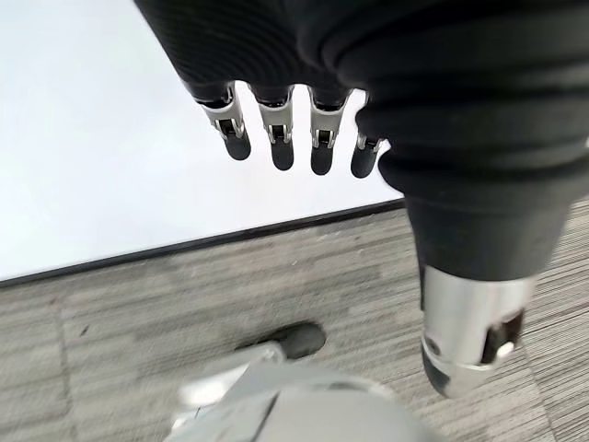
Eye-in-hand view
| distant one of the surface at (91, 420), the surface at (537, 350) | The surface at (537, 350) |
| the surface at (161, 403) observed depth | 508 millimetres |
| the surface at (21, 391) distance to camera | 489 millimetres |
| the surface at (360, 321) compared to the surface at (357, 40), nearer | The surface at (357, 40) |
